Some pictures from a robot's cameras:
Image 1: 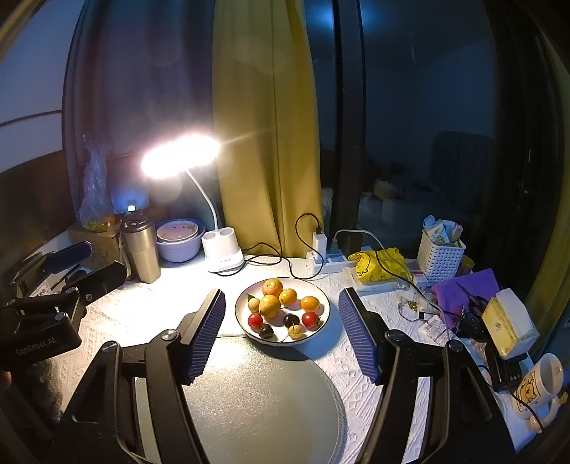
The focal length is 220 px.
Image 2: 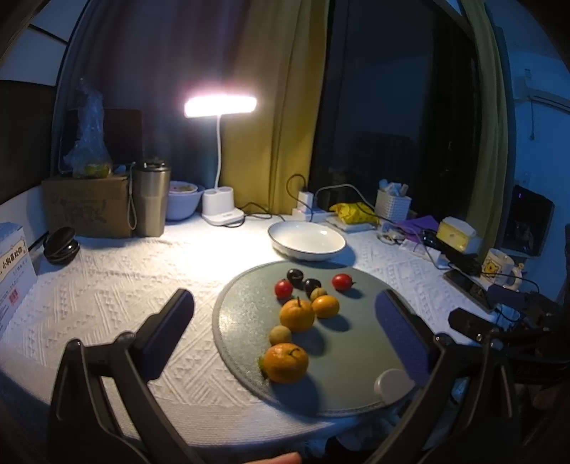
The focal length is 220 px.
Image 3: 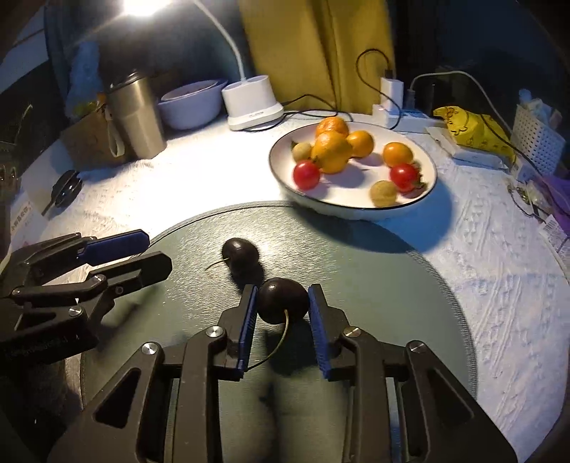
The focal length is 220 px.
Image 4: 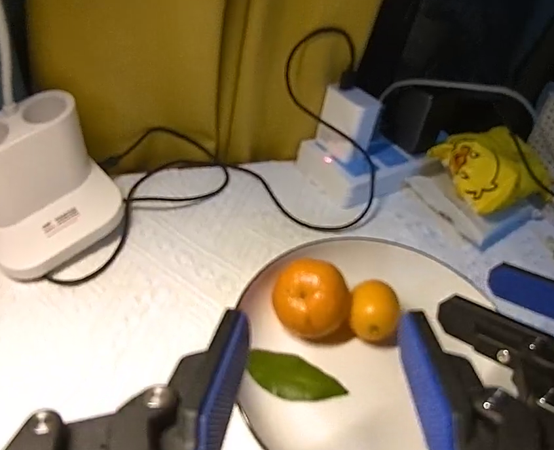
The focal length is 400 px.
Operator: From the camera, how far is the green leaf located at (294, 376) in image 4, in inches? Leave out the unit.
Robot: 8
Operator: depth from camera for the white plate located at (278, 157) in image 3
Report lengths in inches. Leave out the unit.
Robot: 9
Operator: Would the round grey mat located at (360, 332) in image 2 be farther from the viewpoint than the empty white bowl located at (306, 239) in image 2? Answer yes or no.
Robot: no
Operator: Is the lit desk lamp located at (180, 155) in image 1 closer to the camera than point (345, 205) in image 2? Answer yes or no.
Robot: yes
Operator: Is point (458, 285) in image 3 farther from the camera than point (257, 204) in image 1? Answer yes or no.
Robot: no
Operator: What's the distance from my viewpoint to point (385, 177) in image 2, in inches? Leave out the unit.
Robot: 34
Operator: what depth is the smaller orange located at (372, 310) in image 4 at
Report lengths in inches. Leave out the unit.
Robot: 9
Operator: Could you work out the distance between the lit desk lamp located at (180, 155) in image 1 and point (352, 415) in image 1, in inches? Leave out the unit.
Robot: 20
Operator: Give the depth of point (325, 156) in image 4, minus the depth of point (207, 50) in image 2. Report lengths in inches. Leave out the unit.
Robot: -3
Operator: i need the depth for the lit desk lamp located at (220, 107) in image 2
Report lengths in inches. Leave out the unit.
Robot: 15
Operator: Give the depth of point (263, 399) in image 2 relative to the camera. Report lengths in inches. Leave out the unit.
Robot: 6
